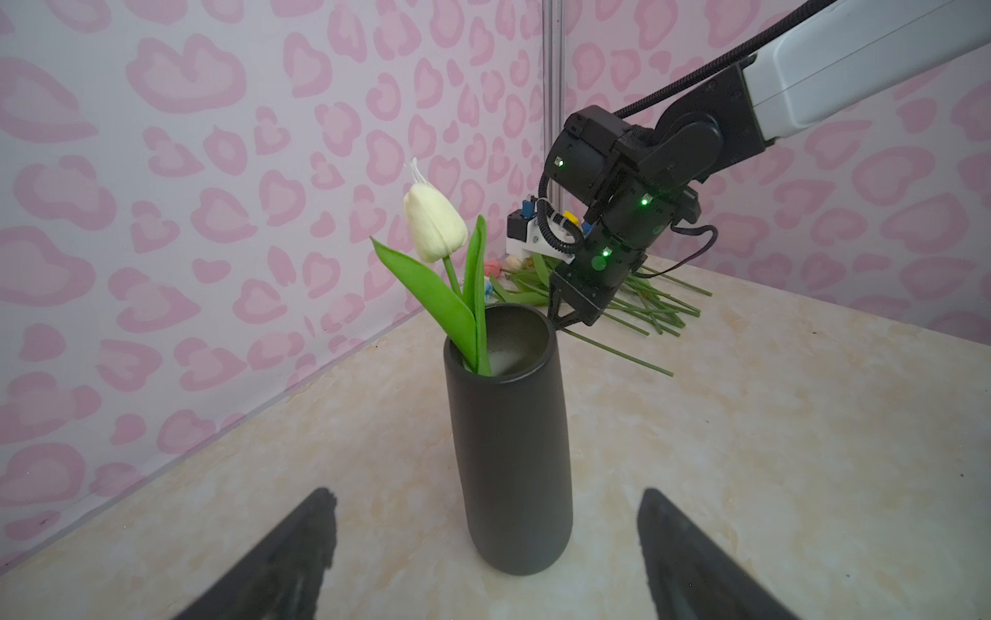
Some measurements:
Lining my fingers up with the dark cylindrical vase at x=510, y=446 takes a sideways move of 19mm to the right.
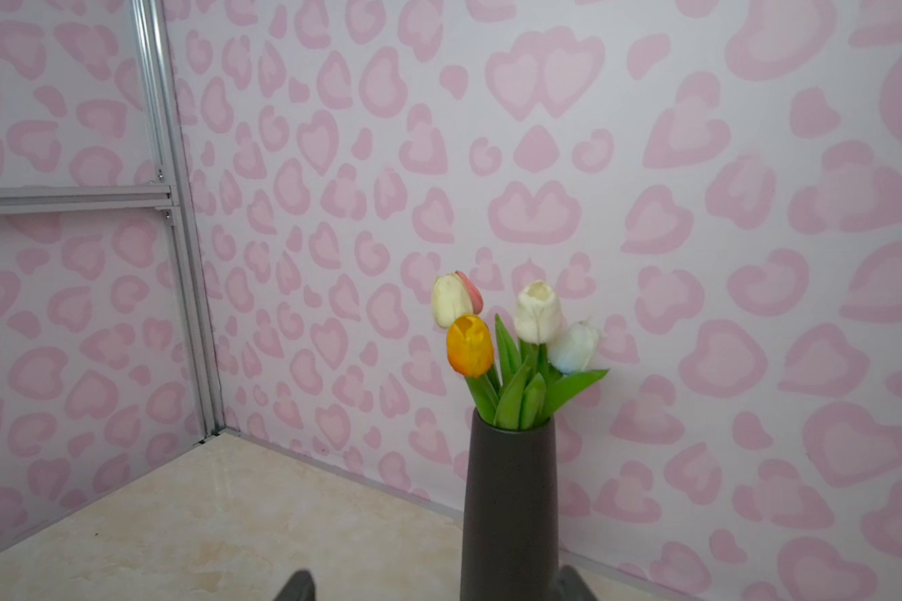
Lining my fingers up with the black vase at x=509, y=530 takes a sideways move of 72mm to the right.
